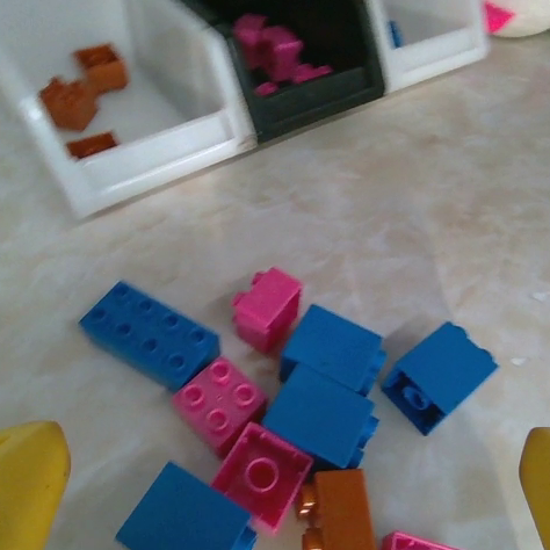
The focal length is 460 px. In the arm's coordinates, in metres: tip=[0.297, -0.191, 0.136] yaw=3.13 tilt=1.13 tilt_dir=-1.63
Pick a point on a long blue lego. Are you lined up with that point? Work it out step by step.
Long blue lego: pixel (317, 414)
Where the gripper would land if lowered vertically: (269, 536)
Gap right in the picture ~ 0.018 m
Gap up in the picture ~ 0.044 m
Picture right, in the arm's axes = (cos(yaw), sin(yaw)) = (cos(3.13), sin(3.13)) = (-1.000, 0.012)
Picture up, in the arm's axes = (-sin(yaw), cos(yaw)) = (-0.012, -1.000)
Move = gap right * picture right + gap up * picture up = 0.018 * (-1.000, 0.012) + 0.044 * (-0.012, -1.000) = (-0.019, -0.044) m
Target = tip + move = (0.297, -0.191) + (-0.019, -0.044) = (0.278, -0.235) m
Distance to move = sqrt((-0.019)**2 + (-0.044)**2) = 0.048 m
Lined up (within 0.02 m)? 0.048 >= 0.02, so no
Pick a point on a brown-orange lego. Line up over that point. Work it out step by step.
Brown-orange lego: pixel (333, 504)
Where the gripper would land if lowered vertically: (269, 536)
Gap right in the picture ~ 0.024 m
Gap up in the picture ~ 0.010 m
Picture right, in the arm's axes = (cos(yaw), sin(yaw)) = (cos(3.13), sin(3.13)) = (-1.000, 0.012)
Picture up, in the arm's axes = (-sin(yaw), cos(yaw)) = (-0.012, -1.000)
Move = gap right * picture right + gap up * picture up = 0.024 * (-1.000, 0.012) + 0.010 * (-0.012, -1.000) = (-0.024, -0.010) m
Target = tip + move = (0.297, -0.191) + (-0.024, -0.010) = (0.273, -0.201) m
Distance to move = sqrt((-0.024)**2 + (-0.010)**2) = 0.026 m
Lined up before moving (within 0.02 m)? 0.026 >= 0.02, so no
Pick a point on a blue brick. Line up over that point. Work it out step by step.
Blue brick: pixel (183, 519)
Where the gripper would land if lowered vertically: (269, 536)
Gap right in the picture ~ -0.032 m
Gap up in the picture ~ 0.004 m
Picture right, in the arm's axes = (cos(yaw), sin(yaw)) = (cos(3.13), sin(3.13)) = (-1.000, 0.012)
Picture up, in the arm's axes = (-sin(yaw), cos(yaw)) = (-0.012, -1.000)
Move = gap right * picture right + gap up * picture up = -0.032 * (-1.000, 0.012) + 0.004 * (-0.012, -1.000) = (0.032, -0.004) m
Target = tip + move = (0.297, -0.191) + (0.032, -0.004) = (0.329, -0.195) m
Distance to move = sqrt(0.032**2 + (-0.004)**2) = 0.032 m
Lined up before moving (within 0.02 m)? 0.032 >= 0.02, so no
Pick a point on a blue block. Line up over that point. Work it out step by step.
Blue block: pixel (150, 335)
Where the gripper would land if lowered vertically: (269, 536)
Gap right in the picture ~ -0.060 m
Gap up in the picture ~ 0.083 m
Picture right, in the arm's axes = (cos(yaw), sin(yaw)) = (cos(3.13), sin(3.13)) = (-1.000, 0.012)
Picture up, in the arm's axes = (-sin(yaw), cos(yaw)) = (-0.012, -1.000)
Move = gap right * picture right + gap up * picture up = -0.060 * (-1.000, 0.012) + 0.083 * (-0.012, -1.000) = (0.059, -0.084) m
Target = tip + move = (0.297, -0.191) + (0.059, -0.084) = (0.356, -0.275) m
Distance to move = sqrt(0.059**2 + (-0.084)**2) = 0.103 m
Lined up before moving (within 0.02 m)? 0.103 >= 0.02, so no
